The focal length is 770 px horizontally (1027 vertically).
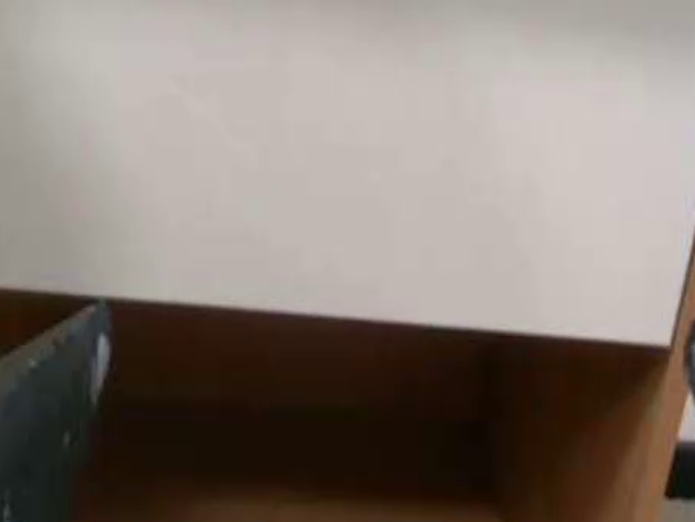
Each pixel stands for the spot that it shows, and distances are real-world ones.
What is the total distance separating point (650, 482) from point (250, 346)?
1.258 ft

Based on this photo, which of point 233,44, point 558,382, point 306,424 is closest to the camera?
point 233,44

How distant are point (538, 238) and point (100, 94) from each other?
0.185 meters

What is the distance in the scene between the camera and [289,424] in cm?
66.7

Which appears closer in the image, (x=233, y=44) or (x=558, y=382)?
(x=233, y=44)

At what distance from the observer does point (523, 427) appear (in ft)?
1.857

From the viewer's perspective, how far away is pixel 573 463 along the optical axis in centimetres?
46.6

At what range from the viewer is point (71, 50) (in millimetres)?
293

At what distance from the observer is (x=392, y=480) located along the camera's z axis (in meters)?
0.619

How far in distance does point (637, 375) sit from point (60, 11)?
11.74 inches

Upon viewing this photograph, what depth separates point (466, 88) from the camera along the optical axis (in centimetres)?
30.9

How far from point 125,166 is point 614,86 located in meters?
0.198

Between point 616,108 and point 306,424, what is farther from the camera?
point 306,424

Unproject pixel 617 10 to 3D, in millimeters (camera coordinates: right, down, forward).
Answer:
(106, -74, 306)

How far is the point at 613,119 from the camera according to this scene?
0.318 m

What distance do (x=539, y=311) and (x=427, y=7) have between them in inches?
4.48

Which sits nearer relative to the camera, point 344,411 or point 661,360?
point 661,360

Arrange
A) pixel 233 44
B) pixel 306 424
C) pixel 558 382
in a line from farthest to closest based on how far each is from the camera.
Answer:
pixel 306 424
pixel 558 382
pixel 233 44

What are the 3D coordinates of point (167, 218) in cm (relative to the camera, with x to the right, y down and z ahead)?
(-7.3, -1.3, 31.3)

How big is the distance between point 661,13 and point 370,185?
0.412 ft

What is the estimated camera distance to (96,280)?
31.8 cm

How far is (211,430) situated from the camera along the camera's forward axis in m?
0.648

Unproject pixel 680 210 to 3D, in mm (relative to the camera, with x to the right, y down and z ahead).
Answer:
(144, -16, 333)
